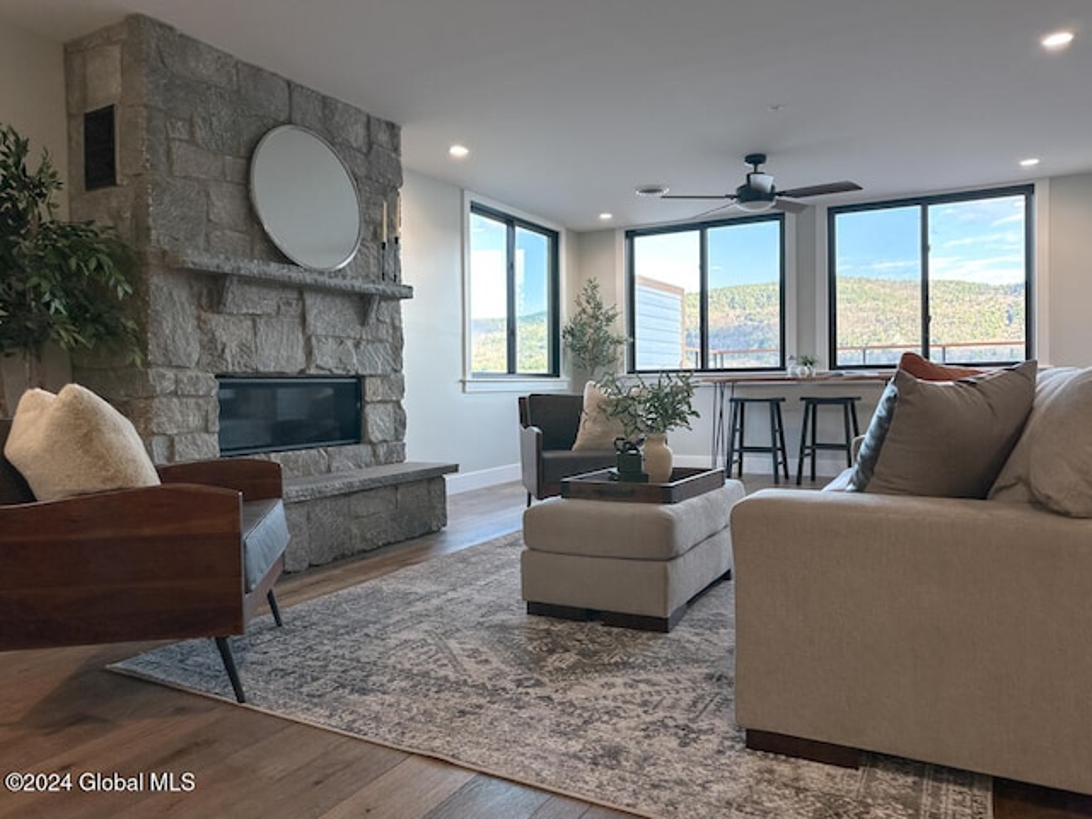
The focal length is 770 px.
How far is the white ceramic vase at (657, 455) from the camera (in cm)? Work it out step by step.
Opposite edges: (656, 432), (658, 483)
Actual size ≈ 20.6 cm
Size in pixels = √((658 - 656)² + (483 - 432)²) = 51 px
Distance = focal length × actual size / size in pixels = 770 × 20.6 / 51 = 311.0 cm
